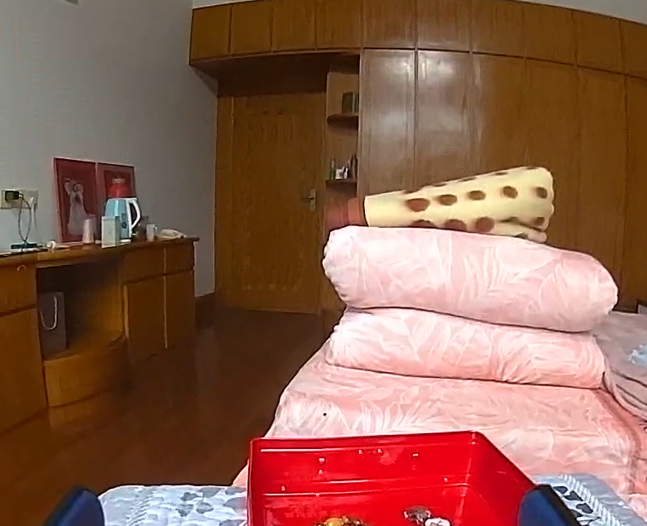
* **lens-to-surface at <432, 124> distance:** 3.4 meters
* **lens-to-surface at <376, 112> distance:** 3.5 meters
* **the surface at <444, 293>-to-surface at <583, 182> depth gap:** 2.2 meters
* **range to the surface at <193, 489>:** 0.5 meters
